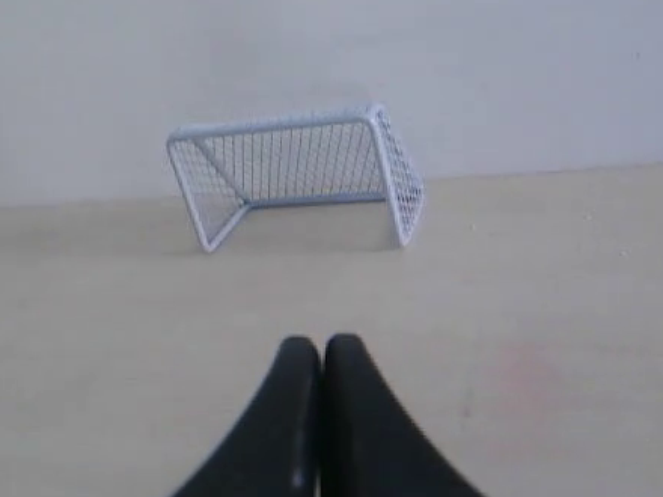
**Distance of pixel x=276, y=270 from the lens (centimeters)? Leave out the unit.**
68.3

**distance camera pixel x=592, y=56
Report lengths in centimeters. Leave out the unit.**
64.4

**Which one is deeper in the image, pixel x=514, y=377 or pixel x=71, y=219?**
pixel x=71, y=219

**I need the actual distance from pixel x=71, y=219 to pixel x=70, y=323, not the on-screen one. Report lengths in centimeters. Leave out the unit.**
25.8

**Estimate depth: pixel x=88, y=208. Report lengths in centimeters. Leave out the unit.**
92.9

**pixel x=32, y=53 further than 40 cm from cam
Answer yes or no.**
yes

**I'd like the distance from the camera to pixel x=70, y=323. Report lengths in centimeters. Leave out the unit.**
69.1

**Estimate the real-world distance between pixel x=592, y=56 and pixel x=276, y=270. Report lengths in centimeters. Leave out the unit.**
33.9

